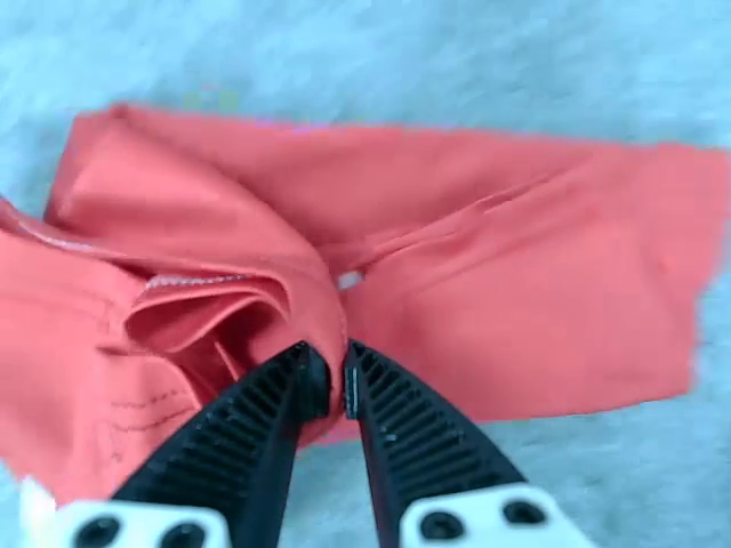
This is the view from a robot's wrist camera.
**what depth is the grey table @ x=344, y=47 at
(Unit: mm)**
201 mm

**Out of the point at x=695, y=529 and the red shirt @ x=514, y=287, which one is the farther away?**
the point at x=695, y=529

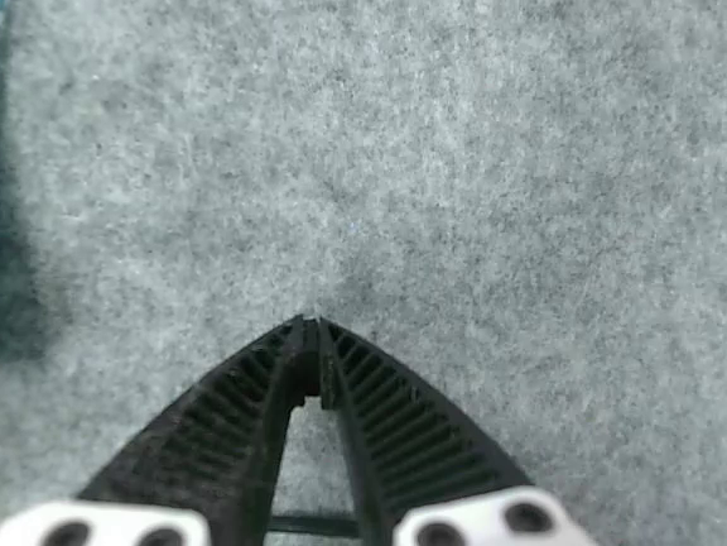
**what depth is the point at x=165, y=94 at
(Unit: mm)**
144 mm

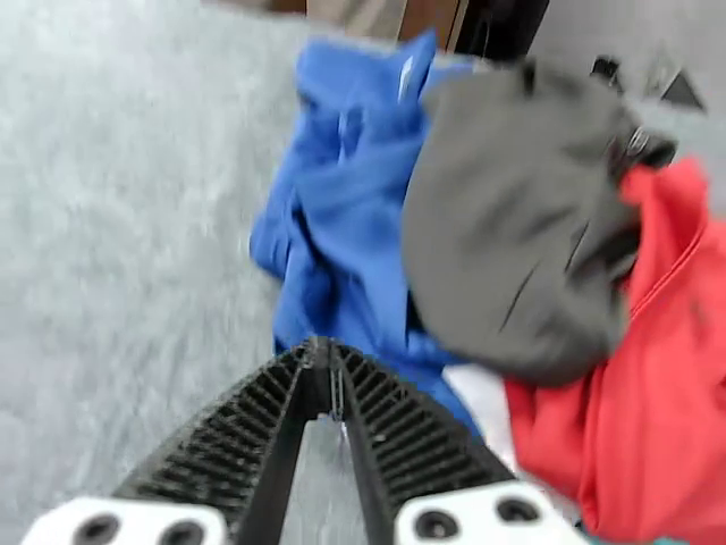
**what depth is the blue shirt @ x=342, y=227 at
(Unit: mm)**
221 mm

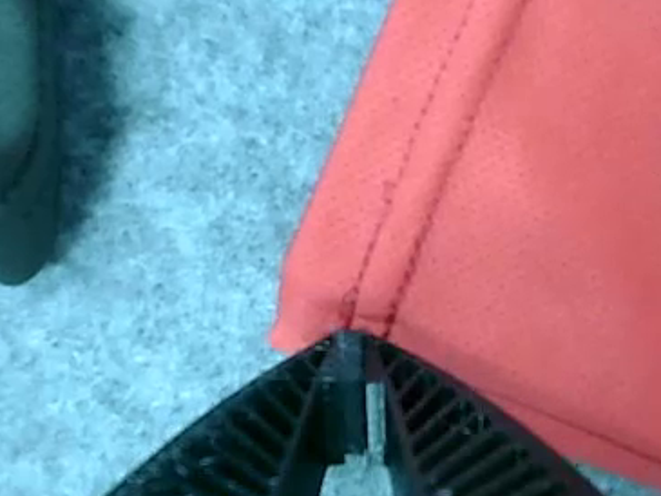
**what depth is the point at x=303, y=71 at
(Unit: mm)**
123 mm

